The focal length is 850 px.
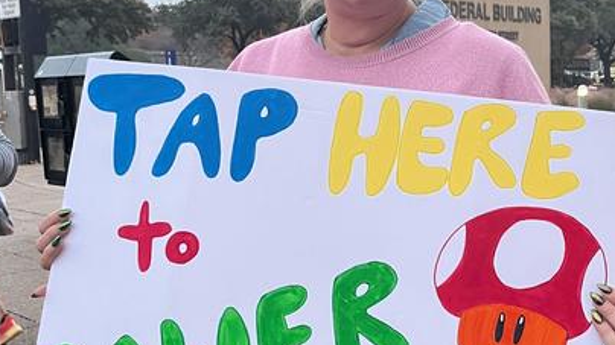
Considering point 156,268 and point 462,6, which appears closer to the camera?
point 156,268

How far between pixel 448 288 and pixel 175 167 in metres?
0.56

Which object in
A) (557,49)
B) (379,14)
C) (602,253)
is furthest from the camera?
(557,49)

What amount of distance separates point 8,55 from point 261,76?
15342 mm

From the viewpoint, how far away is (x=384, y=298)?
59.0 inches

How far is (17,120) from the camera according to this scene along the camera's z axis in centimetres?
1601

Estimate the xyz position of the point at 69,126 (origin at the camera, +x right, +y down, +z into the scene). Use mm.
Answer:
(-2393, -459, 8762)

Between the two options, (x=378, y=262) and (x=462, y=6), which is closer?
(x=378, y=262)

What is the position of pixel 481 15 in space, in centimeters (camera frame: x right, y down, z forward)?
(236, -212, 1140)

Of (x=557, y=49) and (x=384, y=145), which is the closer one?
(x=384, y=145)

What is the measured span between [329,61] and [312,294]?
19.8 inches

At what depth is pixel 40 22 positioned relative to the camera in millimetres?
15414

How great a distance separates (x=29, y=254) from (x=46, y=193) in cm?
443

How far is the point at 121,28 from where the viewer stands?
40.1 meters

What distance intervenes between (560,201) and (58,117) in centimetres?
808

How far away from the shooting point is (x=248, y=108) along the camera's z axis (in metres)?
1.63

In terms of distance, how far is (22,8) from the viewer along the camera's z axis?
15.0m

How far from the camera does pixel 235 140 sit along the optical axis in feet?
5.33

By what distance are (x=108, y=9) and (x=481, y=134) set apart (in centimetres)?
3984

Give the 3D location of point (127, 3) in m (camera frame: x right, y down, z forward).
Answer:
(-8.31, -7.81, 40.10)

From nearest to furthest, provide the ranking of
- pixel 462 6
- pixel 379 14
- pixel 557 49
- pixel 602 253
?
1. pixel 602 253
2. pixel 379 14
3. pixel 462 6
4. pixel 557 49

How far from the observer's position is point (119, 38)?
41316mm

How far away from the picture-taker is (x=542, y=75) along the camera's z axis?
12.6 m
